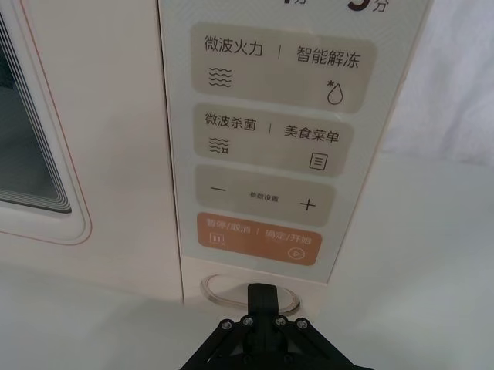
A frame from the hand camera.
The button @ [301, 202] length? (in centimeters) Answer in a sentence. The actual length of the button @ [301, 202] is close to 5.8cm.
